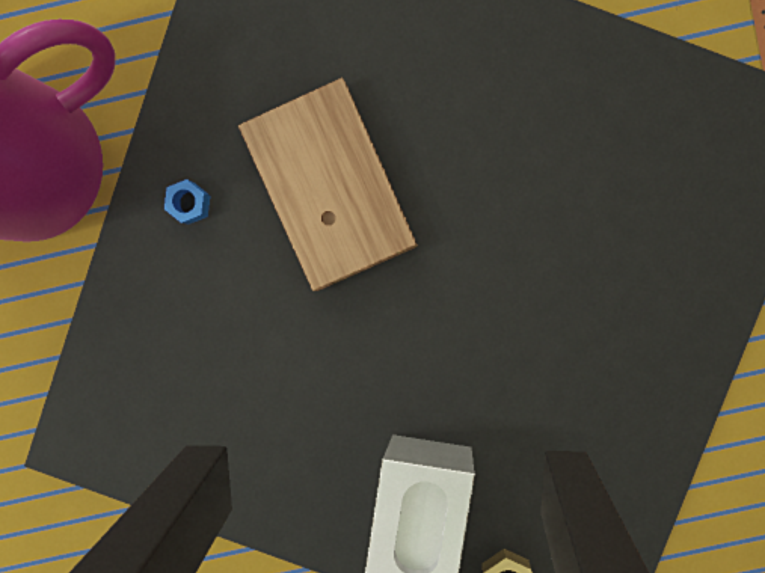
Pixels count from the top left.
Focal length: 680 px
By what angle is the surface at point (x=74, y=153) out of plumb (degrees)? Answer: 1
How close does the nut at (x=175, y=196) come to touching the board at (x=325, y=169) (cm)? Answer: 3
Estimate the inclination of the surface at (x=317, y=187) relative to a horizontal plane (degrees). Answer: 0
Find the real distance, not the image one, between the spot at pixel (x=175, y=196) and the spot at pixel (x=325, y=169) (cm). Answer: 8
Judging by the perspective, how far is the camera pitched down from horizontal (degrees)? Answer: 84
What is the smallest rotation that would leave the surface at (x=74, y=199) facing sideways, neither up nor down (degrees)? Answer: 1
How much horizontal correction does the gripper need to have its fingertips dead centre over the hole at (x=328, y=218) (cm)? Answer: 9
